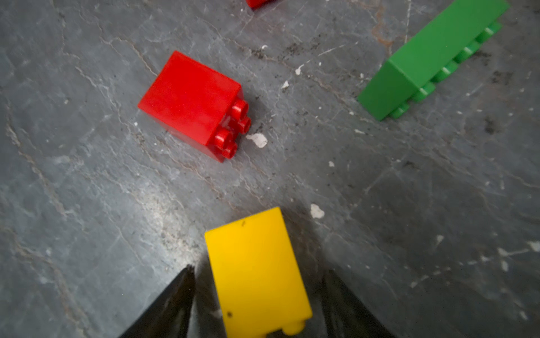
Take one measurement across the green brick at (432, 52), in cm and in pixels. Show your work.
True size ≈ 2.4 cm
Edges: (416, 34), (452, 73)
Apparent size = √((452 - 416)² + (73 - 34)²) = 53 px
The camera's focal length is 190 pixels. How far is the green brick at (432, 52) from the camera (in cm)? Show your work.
Distance = focal length · true size / apparent size = 190 · 2.4 / 53 = 8.6 cm
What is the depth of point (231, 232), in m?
0.08
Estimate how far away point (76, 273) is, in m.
0.10
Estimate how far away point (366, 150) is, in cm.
11.1
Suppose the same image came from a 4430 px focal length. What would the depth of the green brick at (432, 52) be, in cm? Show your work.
Distance = focal length · true size / apparent size = 4430 · 2.4 / 53 = 200.6 cm
